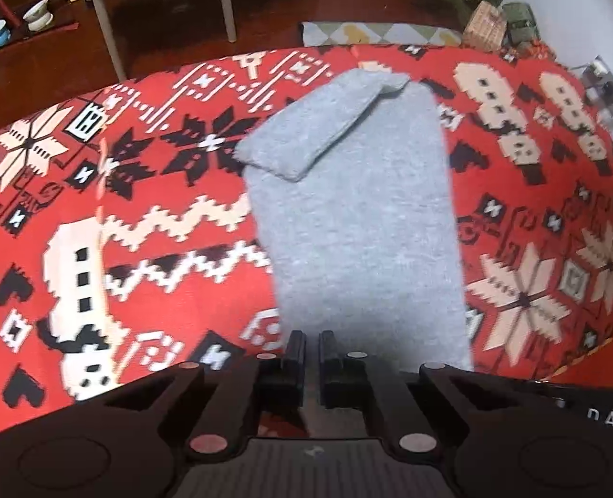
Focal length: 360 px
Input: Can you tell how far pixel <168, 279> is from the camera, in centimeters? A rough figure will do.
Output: 21 cm
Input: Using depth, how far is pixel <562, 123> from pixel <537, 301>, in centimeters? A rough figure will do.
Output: 21 cm
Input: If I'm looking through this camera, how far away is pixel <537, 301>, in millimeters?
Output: 227 mm
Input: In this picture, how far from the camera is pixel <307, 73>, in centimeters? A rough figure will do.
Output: 27 cm
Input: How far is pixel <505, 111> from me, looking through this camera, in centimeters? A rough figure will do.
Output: 28 cm
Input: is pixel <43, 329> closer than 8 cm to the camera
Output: no
